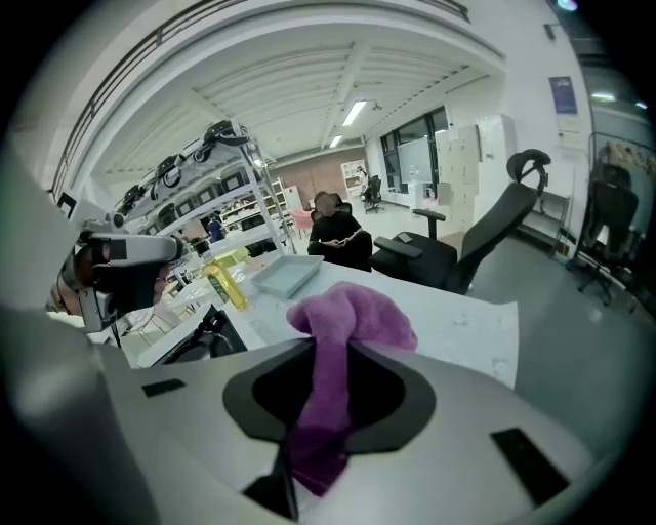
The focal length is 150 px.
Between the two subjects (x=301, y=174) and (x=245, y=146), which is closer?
(x=245, y=146)

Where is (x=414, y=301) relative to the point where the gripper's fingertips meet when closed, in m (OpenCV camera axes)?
(0.155, 0.015, 0.151)

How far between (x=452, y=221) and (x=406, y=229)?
897mm

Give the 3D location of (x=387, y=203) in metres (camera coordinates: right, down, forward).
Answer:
(2.034, -2.240, 5.317)

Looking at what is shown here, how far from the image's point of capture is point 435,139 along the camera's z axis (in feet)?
8.65

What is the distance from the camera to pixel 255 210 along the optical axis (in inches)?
229.99

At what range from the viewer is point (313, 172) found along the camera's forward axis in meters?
5.18

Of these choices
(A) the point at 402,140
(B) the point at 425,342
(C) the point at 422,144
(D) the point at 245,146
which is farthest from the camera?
(A) the point at 402,140

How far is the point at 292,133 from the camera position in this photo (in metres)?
3.36

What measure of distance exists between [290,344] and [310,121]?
4.46m

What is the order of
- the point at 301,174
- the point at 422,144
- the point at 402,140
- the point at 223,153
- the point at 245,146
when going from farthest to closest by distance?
1. the point at 301,174
2. the point at 402,140
3. the point at 422,144
4. the point at 223,153
5. the point at 245,146

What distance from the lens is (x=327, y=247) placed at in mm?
1577

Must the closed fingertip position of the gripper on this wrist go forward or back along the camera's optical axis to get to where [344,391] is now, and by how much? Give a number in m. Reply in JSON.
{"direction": "back", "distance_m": 0.022}

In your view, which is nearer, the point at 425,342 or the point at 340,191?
the point at 425,342

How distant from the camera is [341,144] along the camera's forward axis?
15.985 feet

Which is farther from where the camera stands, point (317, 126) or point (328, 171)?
point (328, 171)

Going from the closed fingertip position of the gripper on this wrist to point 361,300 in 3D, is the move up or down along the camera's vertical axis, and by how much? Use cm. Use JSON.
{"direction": "up", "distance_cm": 2.6}

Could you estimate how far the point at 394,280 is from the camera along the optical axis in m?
0.32

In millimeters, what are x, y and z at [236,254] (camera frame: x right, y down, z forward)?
(-1471, -144, 2136)

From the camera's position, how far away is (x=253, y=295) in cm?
43.1

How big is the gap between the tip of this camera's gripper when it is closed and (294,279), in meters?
0.35

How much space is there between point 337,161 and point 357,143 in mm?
1072

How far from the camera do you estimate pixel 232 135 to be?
0.82 meters

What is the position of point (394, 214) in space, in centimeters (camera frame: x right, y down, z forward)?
(168.1, -135.6, 397.7)

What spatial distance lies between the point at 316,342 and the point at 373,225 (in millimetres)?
3802

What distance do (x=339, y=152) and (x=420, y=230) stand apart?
4424 mm

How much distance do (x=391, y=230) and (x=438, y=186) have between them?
1.25 m
